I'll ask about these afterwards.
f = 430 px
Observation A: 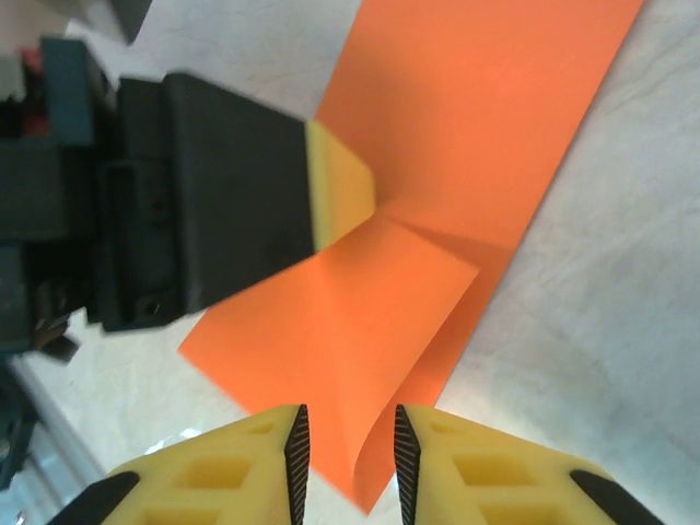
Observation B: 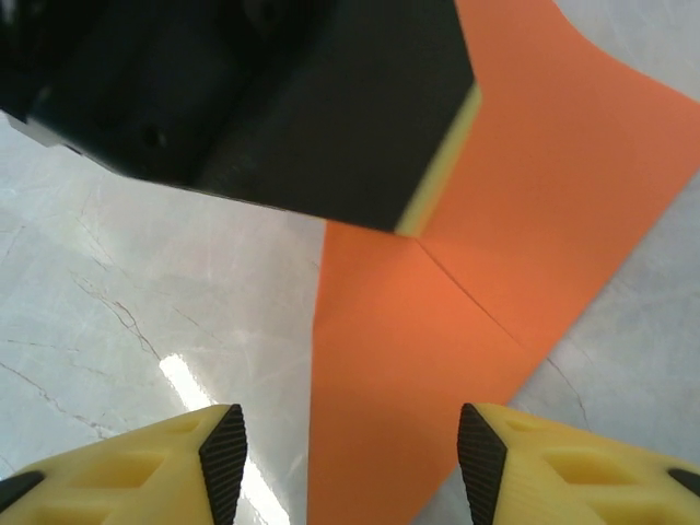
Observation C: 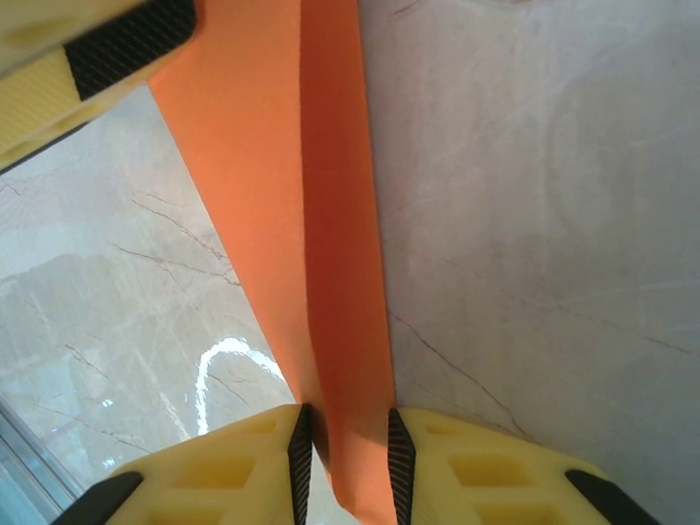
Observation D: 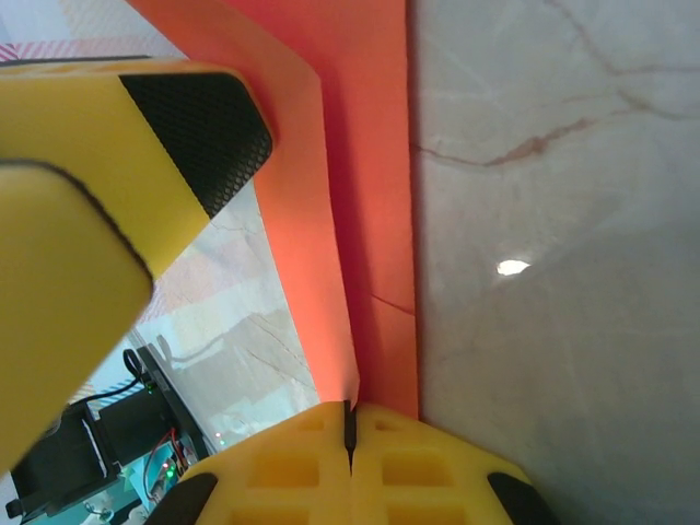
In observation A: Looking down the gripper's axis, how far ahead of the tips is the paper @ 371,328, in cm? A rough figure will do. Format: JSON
{"result_cm": 6}

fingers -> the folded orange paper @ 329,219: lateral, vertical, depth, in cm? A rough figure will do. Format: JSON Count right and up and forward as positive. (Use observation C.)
{"right_cm": 0, "up_cm": 4, "forward_cm": 1}

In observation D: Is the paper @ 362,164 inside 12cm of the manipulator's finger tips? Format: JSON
{"result": true}

